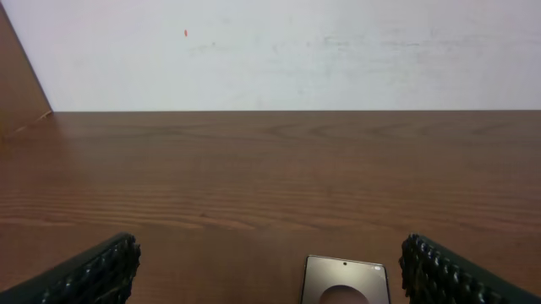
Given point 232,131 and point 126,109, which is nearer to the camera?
point 232,131

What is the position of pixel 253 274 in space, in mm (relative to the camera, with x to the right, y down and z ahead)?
(-19, 121, 273)

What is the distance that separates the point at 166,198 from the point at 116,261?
0.310 m

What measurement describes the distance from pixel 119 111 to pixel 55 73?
150 mm

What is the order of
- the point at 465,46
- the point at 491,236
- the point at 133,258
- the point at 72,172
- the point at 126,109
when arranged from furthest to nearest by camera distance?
the point at 126,109 > the point at 465,46 > the point at 72,172 > the point at 491,236 > the point at 133,258

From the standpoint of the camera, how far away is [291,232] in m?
0.318

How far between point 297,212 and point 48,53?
63.1cm

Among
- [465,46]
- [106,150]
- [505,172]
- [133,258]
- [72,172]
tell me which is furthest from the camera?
[465,46]

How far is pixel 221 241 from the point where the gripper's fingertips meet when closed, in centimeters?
23.1

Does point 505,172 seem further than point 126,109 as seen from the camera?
No

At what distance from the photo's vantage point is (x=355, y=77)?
0.575 m

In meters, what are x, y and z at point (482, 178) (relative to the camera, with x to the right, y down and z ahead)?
(0.305, 0.038, 0.395)

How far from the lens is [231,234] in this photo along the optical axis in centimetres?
31.8

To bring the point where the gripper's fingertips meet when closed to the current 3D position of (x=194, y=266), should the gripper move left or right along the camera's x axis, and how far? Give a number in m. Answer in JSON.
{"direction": "left", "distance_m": 0.079}

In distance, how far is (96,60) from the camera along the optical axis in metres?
0.583

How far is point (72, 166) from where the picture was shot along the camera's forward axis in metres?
0.451

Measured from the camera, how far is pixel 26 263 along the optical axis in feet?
0.953

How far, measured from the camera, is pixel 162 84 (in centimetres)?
60.3

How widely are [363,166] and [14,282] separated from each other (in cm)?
44.1

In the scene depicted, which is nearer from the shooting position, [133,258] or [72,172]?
[133,258]

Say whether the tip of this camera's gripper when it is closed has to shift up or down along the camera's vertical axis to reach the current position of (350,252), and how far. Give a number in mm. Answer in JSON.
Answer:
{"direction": "down", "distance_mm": 73}

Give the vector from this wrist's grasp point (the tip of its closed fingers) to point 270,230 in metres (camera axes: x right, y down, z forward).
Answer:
(-0.002, 0.057, 0.226)

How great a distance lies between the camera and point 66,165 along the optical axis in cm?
45.4

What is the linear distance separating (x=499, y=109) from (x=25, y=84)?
3.400ft

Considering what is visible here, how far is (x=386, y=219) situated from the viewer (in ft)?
1.082

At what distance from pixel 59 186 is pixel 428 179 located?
21.44 inches

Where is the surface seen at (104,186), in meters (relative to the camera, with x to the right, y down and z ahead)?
(-0.249, 0.050, 0.403)
